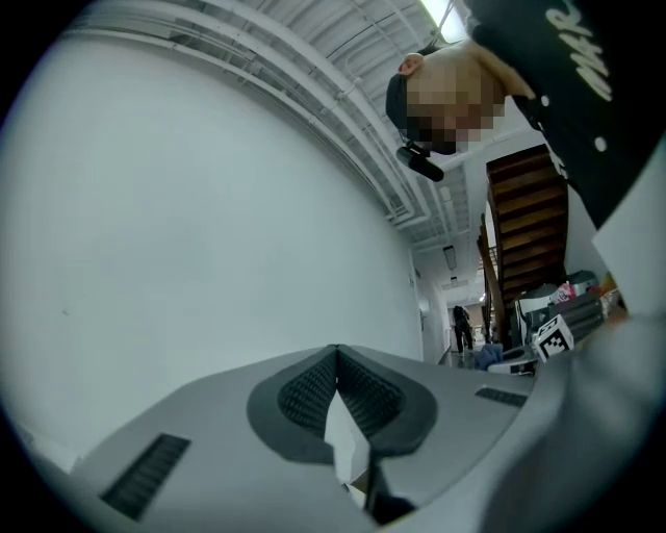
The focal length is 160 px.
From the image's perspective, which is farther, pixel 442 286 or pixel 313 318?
pixel 442 286

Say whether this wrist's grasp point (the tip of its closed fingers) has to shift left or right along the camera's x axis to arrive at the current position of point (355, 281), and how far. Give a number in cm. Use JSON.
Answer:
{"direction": "right", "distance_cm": 13.0}

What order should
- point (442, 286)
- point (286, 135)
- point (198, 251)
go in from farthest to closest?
1. point (442, 286)
2. point (286, 135)
3. point (198, 251)

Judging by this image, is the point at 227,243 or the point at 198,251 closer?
the point at 198,251

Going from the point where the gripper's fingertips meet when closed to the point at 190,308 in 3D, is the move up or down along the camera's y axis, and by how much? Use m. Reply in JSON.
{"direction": "down", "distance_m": 0.060}

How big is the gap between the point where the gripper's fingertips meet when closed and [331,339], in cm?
66.1

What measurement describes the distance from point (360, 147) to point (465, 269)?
4.150m

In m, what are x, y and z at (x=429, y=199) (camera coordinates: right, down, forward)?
(1.283, -0.926, 1.829)

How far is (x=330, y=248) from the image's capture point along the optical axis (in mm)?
886

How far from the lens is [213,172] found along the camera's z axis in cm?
46.8

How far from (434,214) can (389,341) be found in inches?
76.52

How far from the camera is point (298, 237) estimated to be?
28.39 inches

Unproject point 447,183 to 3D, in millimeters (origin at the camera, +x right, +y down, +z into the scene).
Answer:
(1478, -1094, 1631)

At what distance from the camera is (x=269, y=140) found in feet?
2.360

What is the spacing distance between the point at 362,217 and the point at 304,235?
2.494ft

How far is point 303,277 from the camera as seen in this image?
68.5 cm

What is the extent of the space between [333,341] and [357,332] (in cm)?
21.3

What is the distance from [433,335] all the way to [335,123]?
3.544 metres

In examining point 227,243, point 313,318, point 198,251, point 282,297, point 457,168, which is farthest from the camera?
point 457,168

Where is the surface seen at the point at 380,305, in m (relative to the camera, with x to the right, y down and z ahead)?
(0.360, 0.289, 1.169)

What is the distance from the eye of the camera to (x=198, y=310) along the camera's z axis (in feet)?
1.170

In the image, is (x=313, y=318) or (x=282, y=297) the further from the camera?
(x=313, y=318)

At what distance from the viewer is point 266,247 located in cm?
58.6

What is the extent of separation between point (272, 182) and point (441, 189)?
5.838 feet

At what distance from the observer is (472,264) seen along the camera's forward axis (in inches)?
130.69

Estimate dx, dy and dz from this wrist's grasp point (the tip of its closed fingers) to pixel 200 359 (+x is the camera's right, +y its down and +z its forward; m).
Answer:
(-0.370, 0.196, 0.206)

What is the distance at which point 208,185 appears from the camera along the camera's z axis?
0.449m
